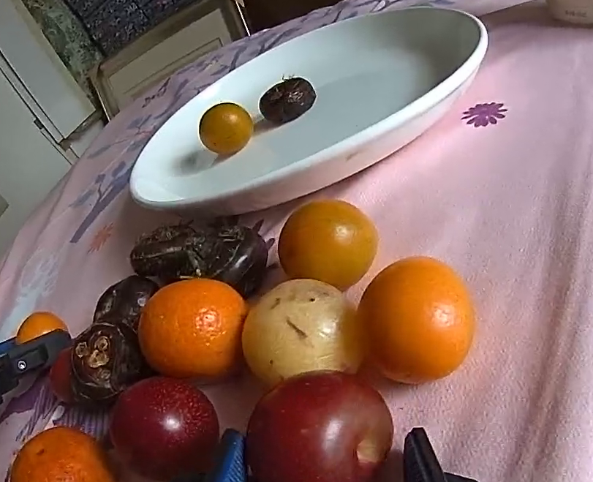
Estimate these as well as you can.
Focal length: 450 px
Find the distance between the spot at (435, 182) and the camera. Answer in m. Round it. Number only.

0.20

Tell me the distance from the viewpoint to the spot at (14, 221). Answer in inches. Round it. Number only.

50

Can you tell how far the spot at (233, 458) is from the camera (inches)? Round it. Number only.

4

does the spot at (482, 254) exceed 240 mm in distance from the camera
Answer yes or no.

No.

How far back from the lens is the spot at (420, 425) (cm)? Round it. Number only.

12

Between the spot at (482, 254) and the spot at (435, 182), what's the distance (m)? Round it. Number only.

0.05

